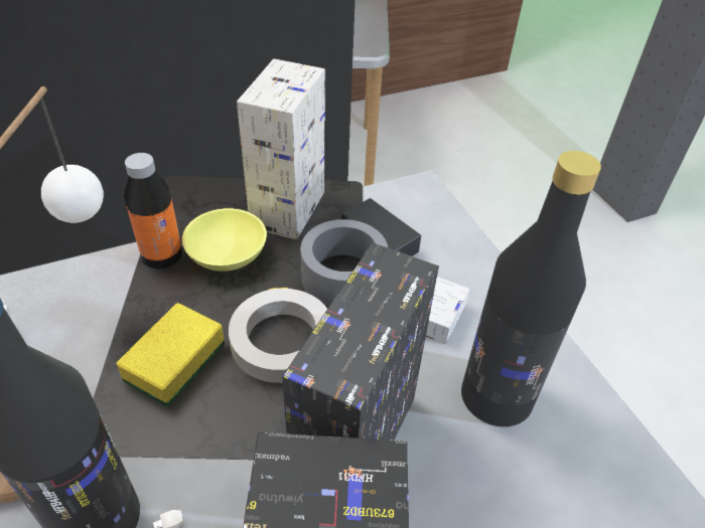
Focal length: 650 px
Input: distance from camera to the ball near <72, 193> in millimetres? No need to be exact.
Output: Approx. 612 millimetres.
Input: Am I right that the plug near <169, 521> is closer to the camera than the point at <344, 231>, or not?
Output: Yes.
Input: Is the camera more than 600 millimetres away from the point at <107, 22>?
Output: Yes.
